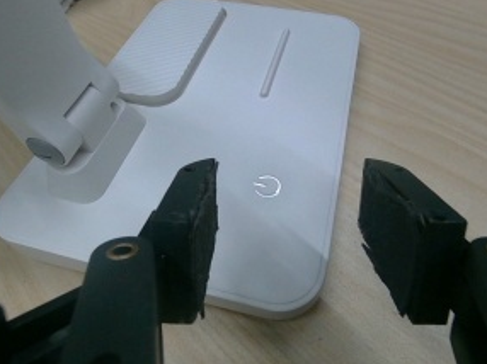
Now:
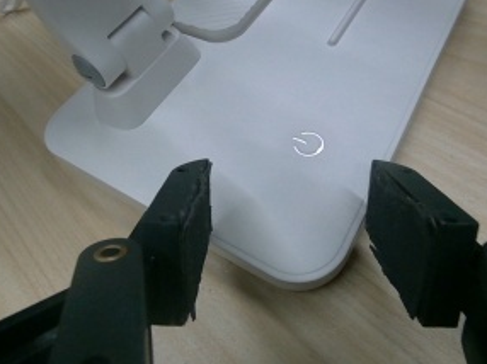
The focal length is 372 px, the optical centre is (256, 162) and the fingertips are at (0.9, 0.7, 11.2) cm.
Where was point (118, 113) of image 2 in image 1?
[77, 187]
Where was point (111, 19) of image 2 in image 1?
[65, 98]
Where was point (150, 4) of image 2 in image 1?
[98, 80]
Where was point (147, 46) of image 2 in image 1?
[100, 119]
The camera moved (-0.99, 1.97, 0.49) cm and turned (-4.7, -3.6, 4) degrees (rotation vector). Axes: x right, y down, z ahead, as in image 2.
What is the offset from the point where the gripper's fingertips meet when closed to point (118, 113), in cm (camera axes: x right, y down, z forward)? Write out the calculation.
In image 1: (77, 187)
Lens distortion: small
With the camera's turn undone = (77, 187) rotated by (4.7, 3.6, -4) degrees = (107, 167)
Shift in y = 167 - 113 = 54 px
Pixels from centre = 167 - 162 = 5 px
Depth = (focal length · move down - pixels from centre · move ahead) / shift = (372 · 1.97 - 5 · 0.49) / 54 = (732.84 - 2.45) / 54 = 730.39 / 54 = 13.5 cm
Right of the camera = (x - centre x) · depth / focal length = (118 - 256) · 13.5 / 372 = -5.0 cm
Down from the camera = (y - centre y) · depth / focal length = (113 - 162) · 13.5 / 372 = -1.8 cm
From the fingertips = (right, down, depth) - fingertips = (-5.0, -1.8, 13.5) - (0.9, 0.7, 11.2) = (-5.9, -2.5, 2.3) cm
Would closing now pinch that exact spot? no
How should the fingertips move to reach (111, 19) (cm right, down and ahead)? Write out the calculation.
In image 1: (65, 98)
Lens distortion: small
With the camera's turn undone = (65, 98) rotated by (4.7, 3.6, -4) degrees = (86, 81)
Shift in y = 81 - 19 = 62 px
Pixels from centre = 81 - 162 = -81 px
Depth = (focal length · move down - pixels from centre · move ahead) / shift = (372 · 1.97 - (-81) · 0.49) / 62 = (732.84 - (-39.69)) / 62 = 772.53 / 62 = 12.5 cm
Right of the camera = (x - centre x) · depth / focal length = (111 - 256) · 12.5 / 372 = -4.9 cm
Down from the camera = (y - centre y) · depth / focal length = (19 - 162) · 12.5 / 372 = -4.8 cm
From the fingertips = (right, down, depth) - fingertips = (-4.9, -4.8, 12.5) - (0.9, 0.7, 11.2) = (-5.8, -5.5, 1.3) cm
Would closing now pinch that exact spot? no
